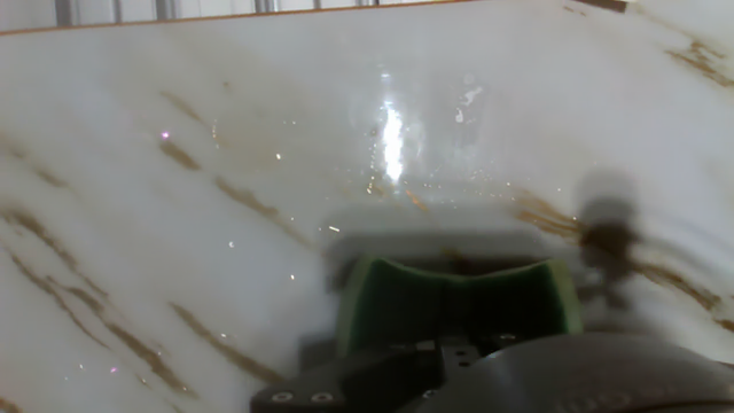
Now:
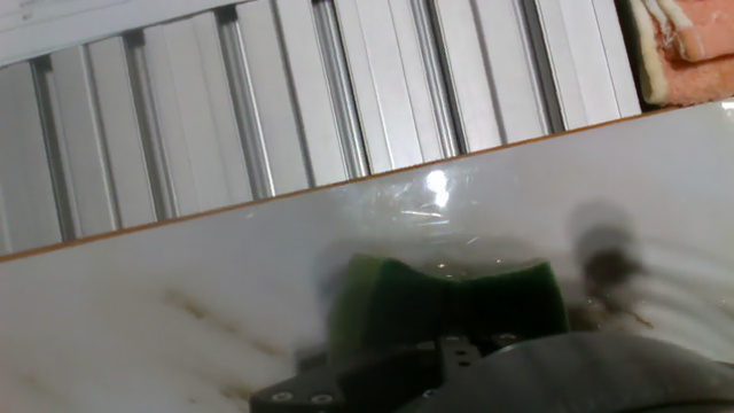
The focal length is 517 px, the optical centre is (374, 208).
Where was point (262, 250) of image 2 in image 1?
[55, 78]
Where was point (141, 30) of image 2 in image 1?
out of view
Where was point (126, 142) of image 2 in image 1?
out of view
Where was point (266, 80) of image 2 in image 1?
out of view
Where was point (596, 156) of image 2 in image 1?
[403, 35]
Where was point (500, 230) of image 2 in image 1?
[297, 94]
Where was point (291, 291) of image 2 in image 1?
[79, 124]
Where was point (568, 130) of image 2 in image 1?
[381, 4]
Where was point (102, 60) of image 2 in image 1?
out of view
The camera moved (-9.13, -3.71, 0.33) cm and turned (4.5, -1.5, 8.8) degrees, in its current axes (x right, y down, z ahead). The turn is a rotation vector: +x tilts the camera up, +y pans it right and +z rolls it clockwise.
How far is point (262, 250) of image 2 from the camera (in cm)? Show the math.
In image 1: (55, 78)
Lens distortion: small
With the camera's turn undone = (55, 78) rotated by (-4.5, 1.5, -8.8) degrees = (65, 169)
Parallax in x = 65 - 262 = -197 px
Pixels from centre = 65 - 374 = -309 px
Depth = (focal length * move right - pixels from centre * move ahead) / parallax = (517 * (-9.13) - (-309) * 0.33) / (-197) = (-4720.21 - (-101.97)) / (-197) = -4618.24 / (-197) = 23.4 cm
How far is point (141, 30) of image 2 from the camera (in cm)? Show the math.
In image 1: out of view, so can't triangulate
Depth by eye ~ 24.6 cm
